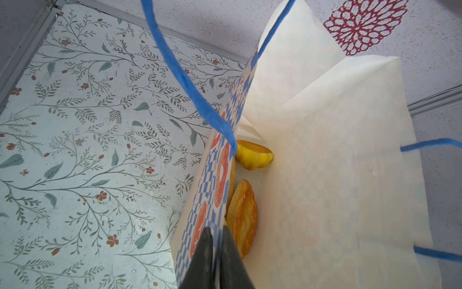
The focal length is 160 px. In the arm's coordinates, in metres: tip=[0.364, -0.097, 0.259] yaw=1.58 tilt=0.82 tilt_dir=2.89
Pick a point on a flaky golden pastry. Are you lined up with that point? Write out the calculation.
Flaky golden pastry: at (242, 215)
Where the gripper would land if lowered vertically: (195, 221)
Offset right in the image: about 0.105 m
Offset up in the image: about -0.006 m (as if seen from straight overhead; perspective puts the point's pixel above the landing spot)
Image right, in the arm's axes = (cos(yaw), sin(yaw)) = (cos(1.58), sin(1.58)) = (-0.009, 1.000)
Image up, in the arm's axes = (-sin(yaw), cos(yaw)) = (-1.000, -0.009)
Move = offset right * image right + offset up * image up = 0.105 * (-0.009, 1.000) + (-0.006) * (-1.000, -0.009) = (0.005, 0.105) m
Target = tip + move = (0.364, -0.097) + (0.005, 0.105) = (0.369, 0.008) m
Length of the move = sqrt(0.005^2 + 0.105^2) = 0.105 m
Lined up (within 0.02 m)? 0.105 >= 0.02, so no
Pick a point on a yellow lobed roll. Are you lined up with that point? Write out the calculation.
Yellow lobed roll: at (253, 155)
Where the gripper would land if lowered vertically: (195, 221)
Offset right in the image: about 0.132 m
Offset up in the image: about 0.099 m
Image right, in the arm's axes = (cos(yaw), sin(yaw)) = (cos(1.58), sin(1.58)) = (-0.009, 1.000)
Image up, in the arm's axes = (-sin(yaw), cos(yaw)) = (-1.000, -0.009)
Move = offset right * image right + offset up * image up = 0.132 * (-0.009, 1.000) + 0.099 * (-1.000, -0.009) = (-0.100, 0.131) m
Target = tip + move = (0.364, -0.097) + (-0.100, 0.131) = (0.264, 0.034) m
Length of the move = sqrt((-0.100)^2 + 0.131^2) = 0.165 m
Lined up (within 0.02 m)? 0.165 >= 0.02, so no
